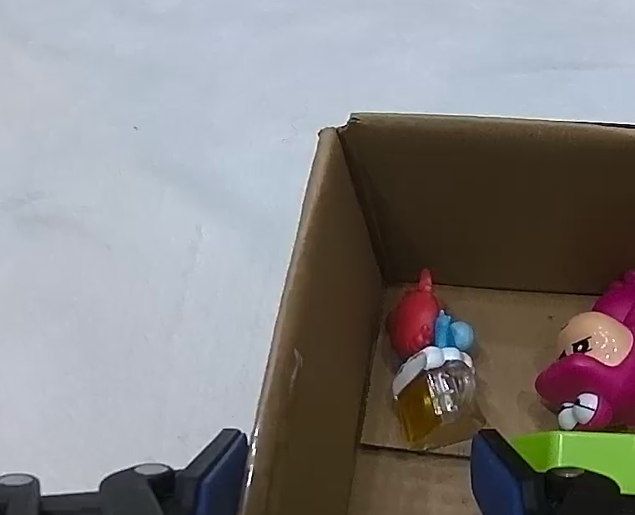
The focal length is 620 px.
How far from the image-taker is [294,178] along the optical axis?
293 mm

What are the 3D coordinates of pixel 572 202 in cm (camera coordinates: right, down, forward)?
(7.9, -1.8, 18.1)

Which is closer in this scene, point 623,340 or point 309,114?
point 623,340

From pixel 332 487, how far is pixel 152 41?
0.32 metres

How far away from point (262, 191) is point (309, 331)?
14.7cm

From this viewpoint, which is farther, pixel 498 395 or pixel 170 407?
pixel 170 407

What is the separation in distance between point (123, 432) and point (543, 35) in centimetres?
29.0

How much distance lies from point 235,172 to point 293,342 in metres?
0.17

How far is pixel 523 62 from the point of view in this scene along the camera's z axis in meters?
0.30

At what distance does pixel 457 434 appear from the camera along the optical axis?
19.3cm

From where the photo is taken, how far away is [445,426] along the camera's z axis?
0.18 meters

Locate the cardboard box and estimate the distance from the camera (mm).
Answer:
(284, 373), 144 mm

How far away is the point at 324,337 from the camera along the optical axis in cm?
16.9

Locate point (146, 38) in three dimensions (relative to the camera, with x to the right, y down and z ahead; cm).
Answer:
(-11.8, -15.0, 39.4)

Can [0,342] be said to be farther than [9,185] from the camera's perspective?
No

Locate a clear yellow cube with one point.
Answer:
(439,407)

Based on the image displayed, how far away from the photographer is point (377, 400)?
217 millimetres

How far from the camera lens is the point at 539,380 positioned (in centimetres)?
19.1

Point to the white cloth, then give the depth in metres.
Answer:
(117,115), 0.356 metres

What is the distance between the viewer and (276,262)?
270 mm
